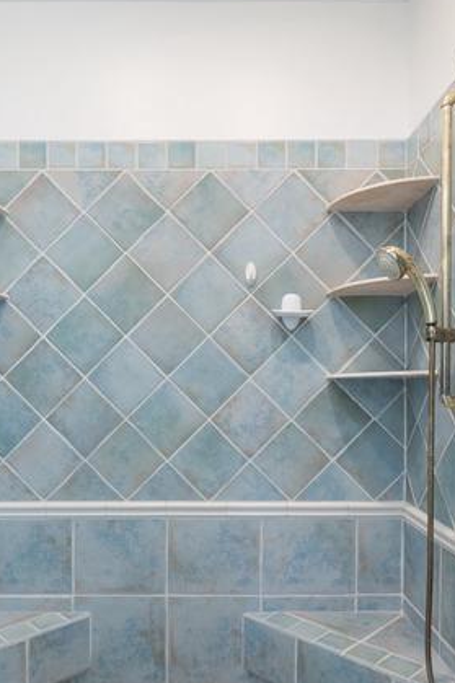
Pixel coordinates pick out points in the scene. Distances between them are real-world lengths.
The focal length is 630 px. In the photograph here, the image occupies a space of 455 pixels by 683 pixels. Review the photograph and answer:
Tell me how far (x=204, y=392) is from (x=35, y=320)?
65cm

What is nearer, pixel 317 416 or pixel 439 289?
pixel 439 289

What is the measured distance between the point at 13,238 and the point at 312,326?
111cm

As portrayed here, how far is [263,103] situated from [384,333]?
0.93 m

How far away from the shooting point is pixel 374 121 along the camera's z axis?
7.74 feet

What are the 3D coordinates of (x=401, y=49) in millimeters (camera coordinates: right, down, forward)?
(621, -1035, 2393)

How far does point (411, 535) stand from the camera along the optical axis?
2148 mm

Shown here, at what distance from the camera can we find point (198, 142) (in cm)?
231

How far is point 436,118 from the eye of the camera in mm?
2078

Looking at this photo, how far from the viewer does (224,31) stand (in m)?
2.37

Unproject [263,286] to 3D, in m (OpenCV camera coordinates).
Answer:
(0.12, -0.19, 2.28)

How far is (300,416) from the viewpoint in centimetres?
225

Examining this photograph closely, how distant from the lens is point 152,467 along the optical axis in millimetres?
2221

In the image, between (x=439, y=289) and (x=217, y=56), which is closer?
(x=439, y=289)

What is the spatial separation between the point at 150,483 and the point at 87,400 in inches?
14.7

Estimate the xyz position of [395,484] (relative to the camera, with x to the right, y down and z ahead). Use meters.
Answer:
(0.60, 0.52, 2.25)

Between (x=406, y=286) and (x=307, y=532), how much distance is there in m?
0.92

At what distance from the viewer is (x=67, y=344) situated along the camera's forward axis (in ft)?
7.31

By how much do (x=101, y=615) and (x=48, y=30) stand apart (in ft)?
6.87

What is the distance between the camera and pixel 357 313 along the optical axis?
229 centimetres
